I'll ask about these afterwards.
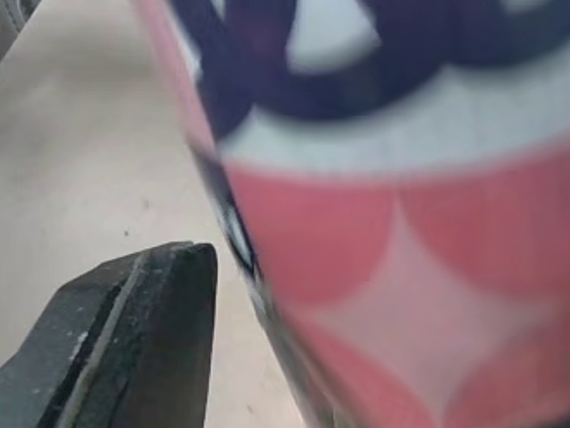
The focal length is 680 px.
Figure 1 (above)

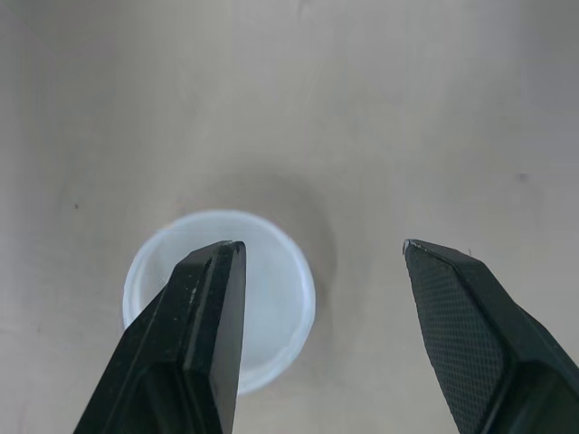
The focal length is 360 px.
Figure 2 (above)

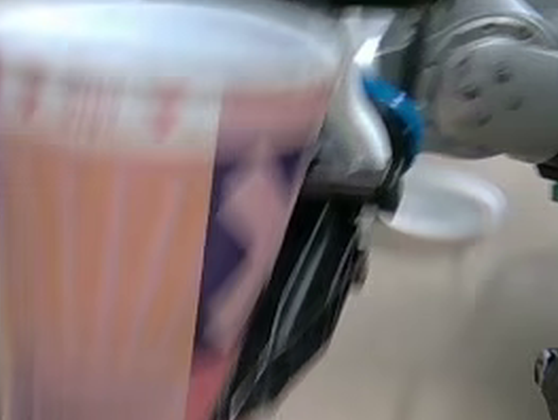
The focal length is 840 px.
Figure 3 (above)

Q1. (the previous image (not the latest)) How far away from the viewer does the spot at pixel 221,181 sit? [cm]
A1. 13.3

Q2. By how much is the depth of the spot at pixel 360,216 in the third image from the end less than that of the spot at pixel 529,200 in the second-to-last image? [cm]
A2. 7.0

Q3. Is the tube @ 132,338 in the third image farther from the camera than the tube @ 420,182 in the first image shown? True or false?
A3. True

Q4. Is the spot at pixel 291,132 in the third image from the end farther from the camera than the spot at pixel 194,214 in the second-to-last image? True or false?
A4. False

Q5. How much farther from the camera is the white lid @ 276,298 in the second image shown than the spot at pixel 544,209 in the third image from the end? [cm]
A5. 6.8

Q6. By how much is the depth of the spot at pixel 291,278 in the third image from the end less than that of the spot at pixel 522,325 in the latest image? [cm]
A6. 28.7

